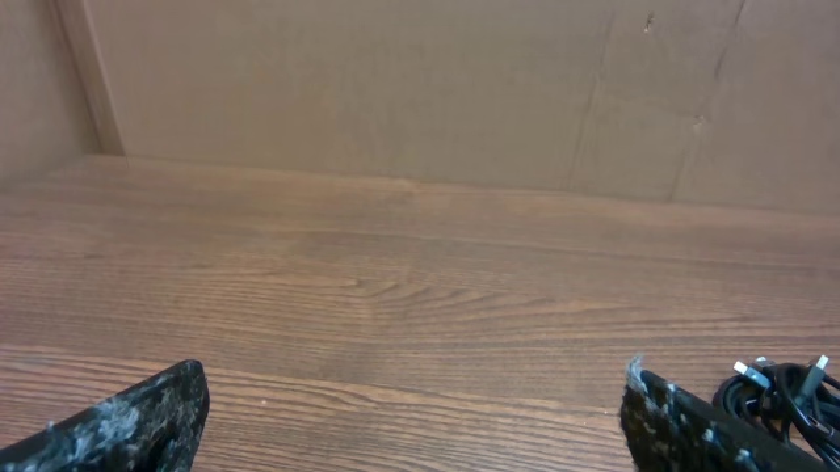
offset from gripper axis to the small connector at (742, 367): 23.1 centimetres to the right and 14.6 centimetres down
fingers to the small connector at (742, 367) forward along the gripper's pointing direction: 16.1 centimetres
